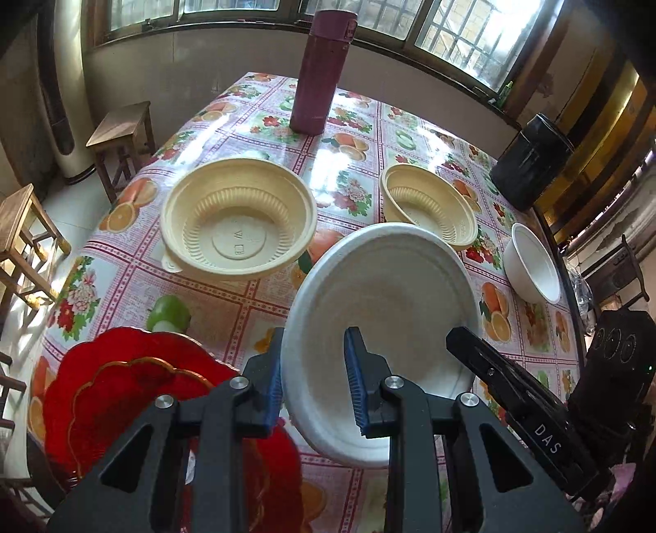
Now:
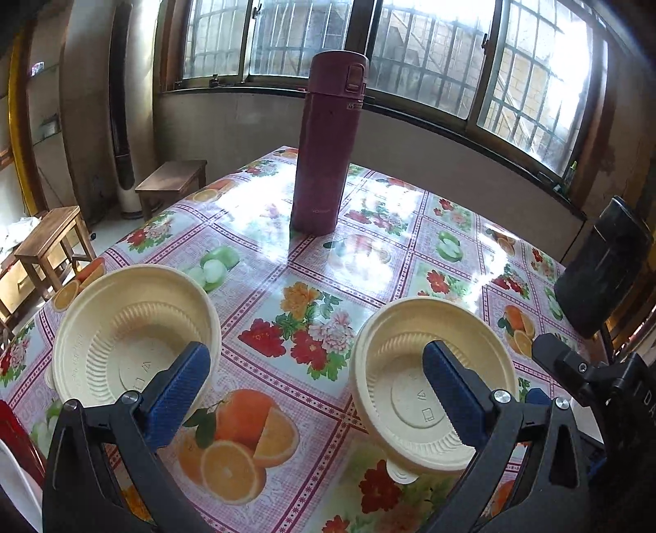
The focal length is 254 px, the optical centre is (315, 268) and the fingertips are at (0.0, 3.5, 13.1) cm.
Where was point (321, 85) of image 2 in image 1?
[324, 32]
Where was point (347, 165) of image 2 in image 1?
[336, 85]
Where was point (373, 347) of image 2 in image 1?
[388, 190]
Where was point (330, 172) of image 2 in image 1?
[326, 90]
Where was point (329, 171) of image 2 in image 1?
[325, 89]
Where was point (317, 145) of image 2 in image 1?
[318, 72]
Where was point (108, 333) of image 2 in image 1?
[193, 221]
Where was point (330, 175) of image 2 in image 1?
[326, 92]
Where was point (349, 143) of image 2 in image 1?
[340, 71]
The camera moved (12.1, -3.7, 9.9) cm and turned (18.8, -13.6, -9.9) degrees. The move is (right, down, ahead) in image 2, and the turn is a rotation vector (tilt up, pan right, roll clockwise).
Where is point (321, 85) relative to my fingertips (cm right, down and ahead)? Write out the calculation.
Same point in image 1: (324, 32)
Lens distortion: too large to triangulate
Depth ≈ 20.4 cm
Right of the camera ≈ 0.5 cm
Down from the camera ≈ -18.1 cm
Offset = (right, down, depth) − fingertips = (0.5, -18.1, 20.4) − (0.0, 3.5, 13.1) = (0.5, -21.6, 7.3) cm
Is that point where the fingertips would close? no
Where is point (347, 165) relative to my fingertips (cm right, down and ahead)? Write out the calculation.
Same point in image 1: (336, 85)
Lens distortion: too large to triangulate
Depth ≈ 27.7 cm
Right of the camera ≈ 3.6 cm
Down from the camera ≈ -12.0 cm
Offset = (right, down, depth) − fingertips = (3.6, -12.0, 27.7) − (0.0, 3.5, 13.1) = (3.6, -15.5, 14.6) cm
Is that point where the fingertips would close? no
